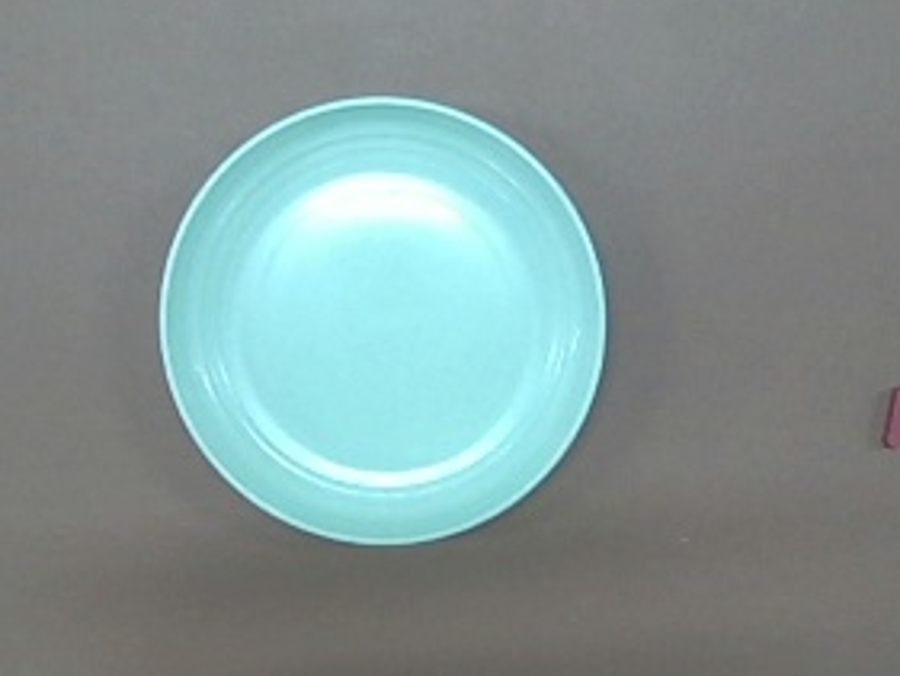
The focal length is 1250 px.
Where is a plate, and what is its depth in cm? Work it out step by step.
Pixel: (385, 321)
Endpoints: (382, 97), (382, 543)
Size in pixels = 543 - 97 = 446 px
Real size ≈ 19.7 cm
Depth = focal length * real size / size in pixels = 1250 * 19.7 / 446 = 55.2 cm
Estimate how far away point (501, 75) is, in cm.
55.6
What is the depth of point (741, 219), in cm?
56.4
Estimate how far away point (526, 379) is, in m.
0.56
